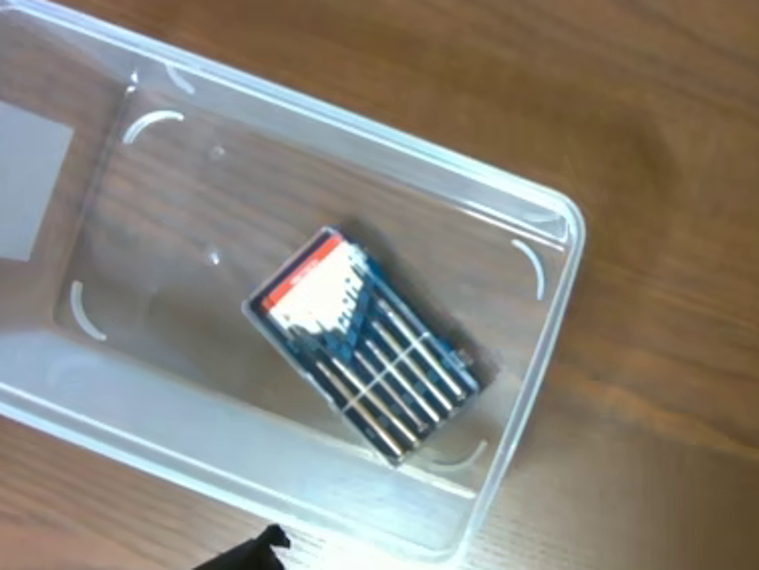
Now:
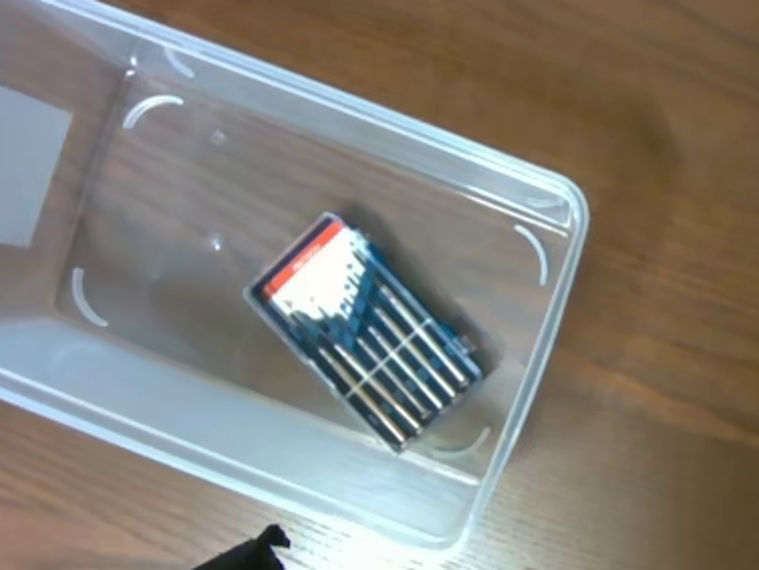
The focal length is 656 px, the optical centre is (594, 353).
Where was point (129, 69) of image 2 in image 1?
[130, 85]
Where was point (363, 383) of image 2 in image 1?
[360, 397]
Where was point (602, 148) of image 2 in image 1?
[599, 163]
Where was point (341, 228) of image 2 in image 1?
[339, 242]
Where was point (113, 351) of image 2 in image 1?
[111, 364]
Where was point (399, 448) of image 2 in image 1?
[396, 461]
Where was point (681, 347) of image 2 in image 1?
[677, 360]
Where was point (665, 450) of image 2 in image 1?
[661, 463]
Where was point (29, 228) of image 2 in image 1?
[28, 242]
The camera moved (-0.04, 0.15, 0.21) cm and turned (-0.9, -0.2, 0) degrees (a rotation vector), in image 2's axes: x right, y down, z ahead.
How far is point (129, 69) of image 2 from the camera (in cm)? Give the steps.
Match in image 1: (130, 85)
Lens distortion: small
With the camera's turn undone = (130, 85) rotated by (0.9, 0.2, 0) degrees = (130, 74)
Parallax in y = 74 - 69 = 5 px, too small to triangulate
Estimated depth: about 39.4 cm
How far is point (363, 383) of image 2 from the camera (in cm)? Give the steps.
Match in image 1: (360, 397)
Lens distortion: small
With the camera's turn undone = (360, 397) rotated by (0.9, 0.2, 0) degrees = (363, 387)
Parallax in y = 387 - 383 = 4 px, too small to triangulate
Estimated depth: about 38.4 cm
